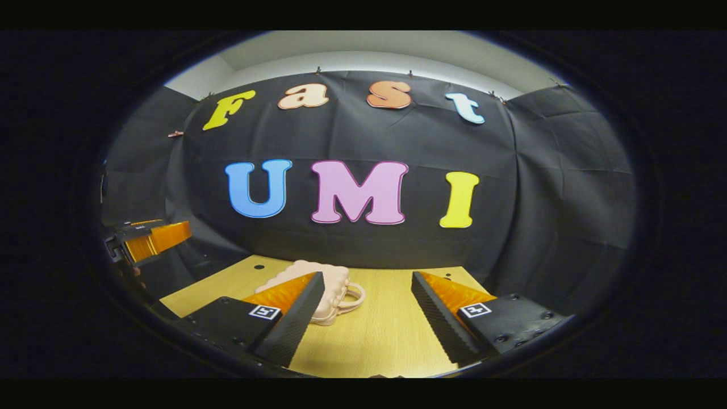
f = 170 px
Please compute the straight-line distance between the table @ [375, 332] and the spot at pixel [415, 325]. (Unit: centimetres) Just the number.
12.0

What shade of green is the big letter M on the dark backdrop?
It isn't green; the M is pinkish purple.

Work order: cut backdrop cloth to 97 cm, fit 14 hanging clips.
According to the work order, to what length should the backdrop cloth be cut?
97 cm

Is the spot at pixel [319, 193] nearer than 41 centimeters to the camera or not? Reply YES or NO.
NO.

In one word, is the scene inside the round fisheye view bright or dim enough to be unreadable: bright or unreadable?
Bright

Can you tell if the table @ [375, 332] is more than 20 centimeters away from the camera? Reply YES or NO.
YES.

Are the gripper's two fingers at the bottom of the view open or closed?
They are open.

